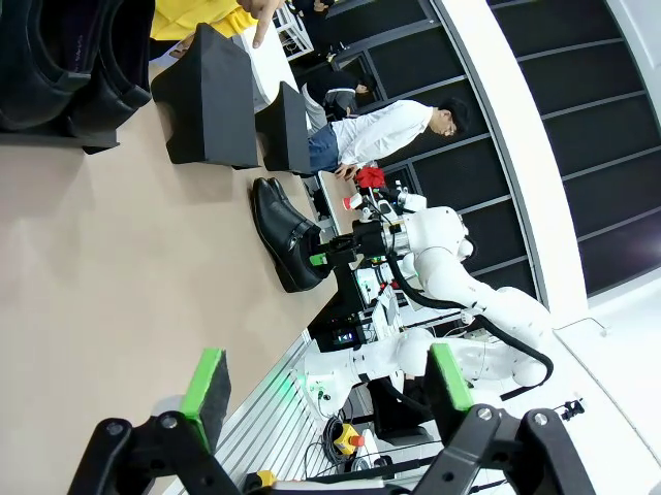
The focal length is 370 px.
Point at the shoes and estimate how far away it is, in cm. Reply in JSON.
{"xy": [279, 222], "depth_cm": 79.8}
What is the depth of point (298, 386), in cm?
102.3
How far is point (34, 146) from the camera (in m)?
0.291
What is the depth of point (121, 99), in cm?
25.4
